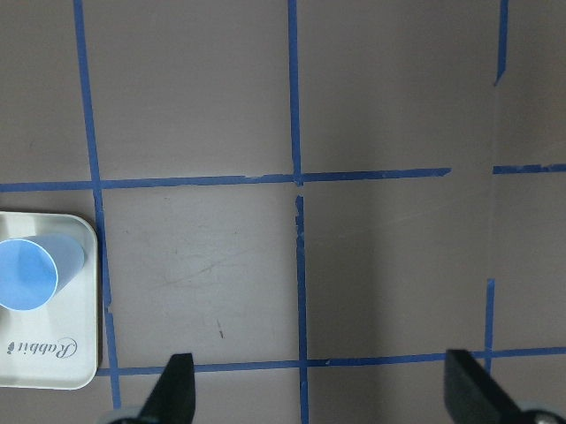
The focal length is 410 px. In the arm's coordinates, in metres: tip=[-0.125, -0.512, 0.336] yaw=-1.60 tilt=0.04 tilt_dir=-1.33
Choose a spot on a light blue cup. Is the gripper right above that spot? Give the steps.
Light blue cup: pixel (38, 264)
Spot straight below the gripper: (287, 231)
Error right in the picture ≈ -0.298 m
Error up in the picture ≈ -0.031 m
Picture right, in the arm's axes = (cos(yaw), sin(yaw)) = (cos(-1.60), sin(-1.60)) = (-0.029, -1.000)
Picture up, in the arm's axes = (-sin(yaw), cos(yaw)) = (1.000, -0.029)
Move = error right * picture right + error up * picture up = -0.298 * (-0.029, -1.000) + (-0.031) * (1.000, -0.029) = (-0.022, 0.299) m
Goal = tip + move = (-0.125, -0.512) + (-0.022, 0.299) = (-0.147, -0.213) m
Length of the move = sqrt((-0.022)^2 + 0.299^2) = 0.300 m
Lined up (within 0.02 m)? 0.300 >= 0.02, so no
